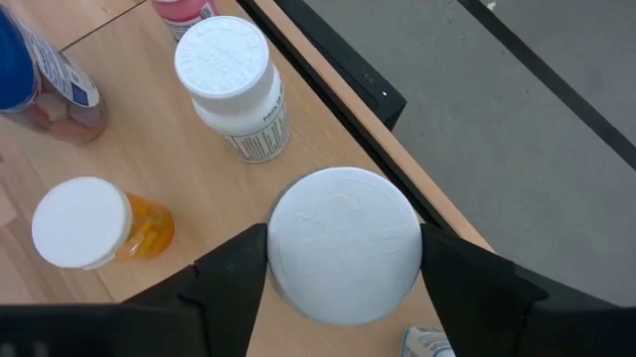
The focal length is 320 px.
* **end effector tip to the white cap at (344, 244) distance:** 1.5 centimeters
